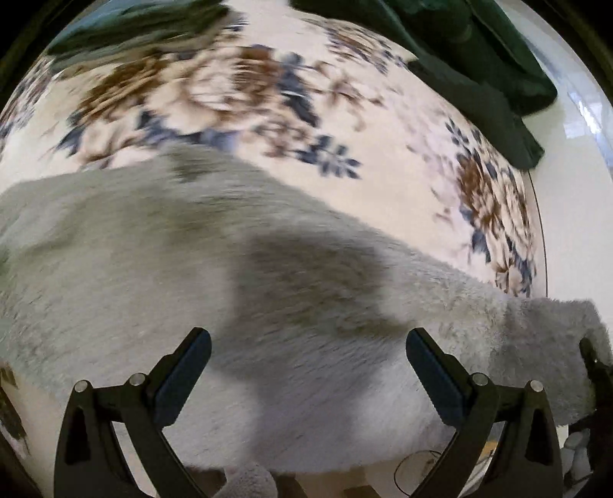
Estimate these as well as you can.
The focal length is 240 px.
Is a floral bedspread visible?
yes
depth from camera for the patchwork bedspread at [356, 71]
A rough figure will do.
There isn't a patchwork bedspread in this view.
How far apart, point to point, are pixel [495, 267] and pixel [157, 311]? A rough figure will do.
Measured in 3D, the distance from pixel [495, 267] to pixel [157, 311] is 53 centimeters.
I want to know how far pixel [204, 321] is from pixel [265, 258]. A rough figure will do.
In the real scene, pixel [204, 321] and pixel [265, 258] are separated by 8 centimeters, point to point.
